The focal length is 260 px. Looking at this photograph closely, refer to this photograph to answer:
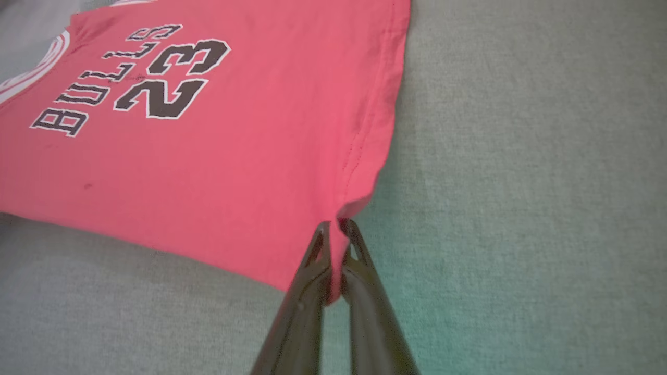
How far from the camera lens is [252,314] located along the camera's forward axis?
14.9 cm

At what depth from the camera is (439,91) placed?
0.171 metres

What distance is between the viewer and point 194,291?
0.158 meters

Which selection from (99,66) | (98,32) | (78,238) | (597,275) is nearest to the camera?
(597,275)

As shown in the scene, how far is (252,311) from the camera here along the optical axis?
15.0cm

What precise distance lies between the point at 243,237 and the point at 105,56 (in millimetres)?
260

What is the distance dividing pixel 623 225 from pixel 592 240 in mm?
20

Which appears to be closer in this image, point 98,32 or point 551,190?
point 551,190

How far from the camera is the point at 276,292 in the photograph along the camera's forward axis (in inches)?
5.90

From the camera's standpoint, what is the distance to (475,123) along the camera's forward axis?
16.0 centimetres

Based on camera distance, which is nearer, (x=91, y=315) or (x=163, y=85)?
(x=91, y=315)

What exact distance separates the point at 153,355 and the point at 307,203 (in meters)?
0.134

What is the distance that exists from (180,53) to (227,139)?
0.384 ft

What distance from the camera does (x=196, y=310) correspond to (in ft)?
0.509

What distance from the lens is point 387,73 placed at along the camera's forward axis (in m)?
0.169

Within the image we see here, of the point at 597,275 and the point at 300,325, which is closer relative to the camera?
the point at 300,325

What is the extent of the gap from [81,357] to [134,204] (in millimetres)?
109

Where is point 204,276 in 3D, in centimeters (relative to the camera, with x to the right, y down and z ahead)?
(-8.1, 4.2, 15.9)

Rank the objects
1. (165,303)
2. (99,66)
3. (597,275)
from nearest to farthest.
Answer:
(597,275), (165,303), (99,66)

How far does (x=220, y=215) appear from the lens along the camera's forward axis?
157mm

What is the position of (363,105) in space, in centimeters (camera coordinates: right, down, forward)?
(1.9, -6.5, 16.1)

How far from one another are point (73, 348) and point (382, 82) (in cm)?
27.4

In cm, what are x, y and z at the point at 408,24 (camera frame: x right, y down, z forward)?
(5.7, -14.3, 19.5)
